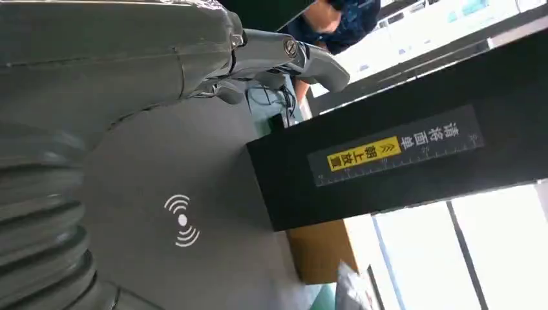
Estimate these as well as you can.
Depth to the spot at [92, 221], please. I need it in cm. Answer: 20 centimeters
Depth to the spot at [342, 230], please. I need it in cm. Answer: 45 centimeters
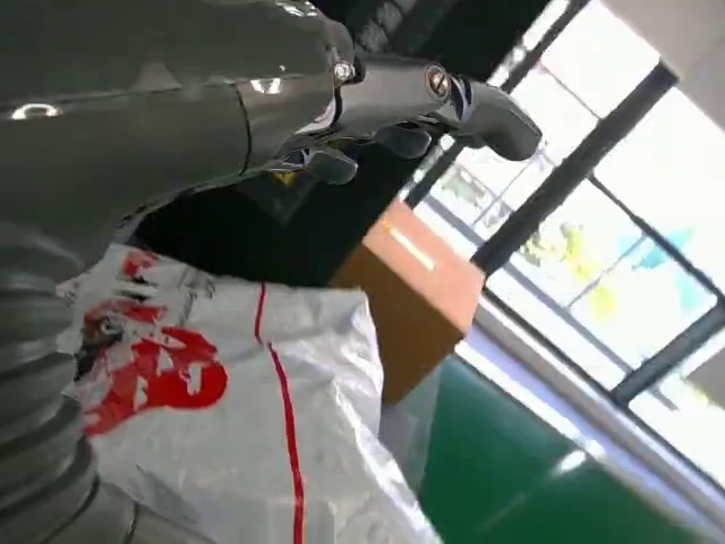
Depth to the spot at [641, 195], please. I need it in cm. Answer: 207 centimeters
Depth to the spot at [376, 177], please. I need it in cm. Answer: 33 centimeters
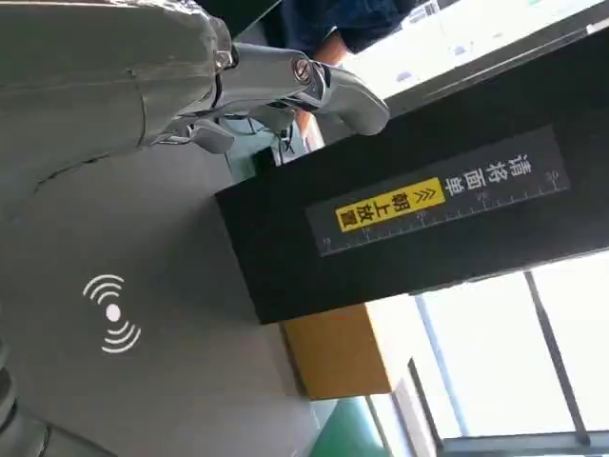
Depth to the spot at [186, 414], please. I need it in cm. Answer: 30 centimeters
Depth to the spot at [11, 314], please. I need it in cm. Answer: 20 centimeters
